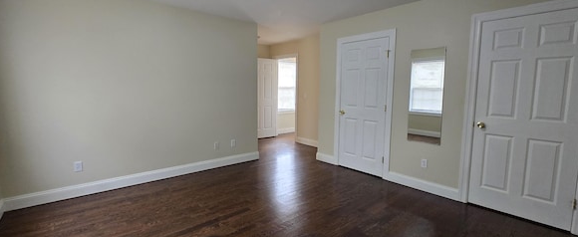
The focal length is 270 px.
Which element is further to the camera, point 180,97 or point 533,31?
point 180,97

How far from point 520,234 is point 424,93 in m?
1.73

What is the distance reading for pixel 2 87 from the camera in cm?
272

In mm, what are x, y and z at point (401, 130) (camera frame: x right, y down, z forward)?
(1542, 169, 3667)

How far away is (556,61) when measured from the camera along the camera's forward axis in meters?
2.43

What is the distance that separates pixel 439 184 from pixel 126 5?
446cm

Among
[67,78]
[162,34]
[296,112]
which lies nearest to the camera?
[67,78]

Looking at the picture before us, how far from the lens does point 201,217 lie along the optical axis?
8.89 ft

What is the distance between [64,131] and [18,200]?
0.79 meters

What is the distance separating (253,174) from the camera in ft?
13.2

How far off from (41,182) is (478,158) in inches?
190

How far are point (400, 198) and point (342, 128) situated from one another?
4.98ft

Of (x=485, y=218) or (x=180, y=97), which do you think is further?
(x=180, y=97)

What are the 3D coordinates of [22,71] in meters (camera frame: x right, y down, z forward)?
(-2.74, -0.49, 2.79)

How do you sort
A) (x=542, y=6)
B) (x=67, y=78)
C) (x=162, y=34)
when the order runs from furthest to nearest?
(x=162, y=34), (x=67, y=78), (x=542, y=6)

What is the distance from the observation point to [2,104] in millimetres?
2728

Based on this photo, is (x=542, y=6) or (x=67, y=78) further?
(x=67, y=78)

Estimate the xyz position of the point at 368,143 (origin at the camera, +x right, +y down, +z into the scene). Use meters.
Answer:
(1.21, 0.38, 4.07)

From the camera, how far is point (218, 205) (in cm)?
298

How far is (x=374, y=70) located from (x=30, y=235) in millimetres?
4176

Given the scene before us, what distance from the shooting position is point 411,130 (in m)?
3.57

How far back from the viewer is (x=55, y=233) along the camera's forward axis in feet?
7.93

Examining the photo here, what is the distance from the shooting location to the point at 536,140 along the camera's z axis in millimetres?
2596
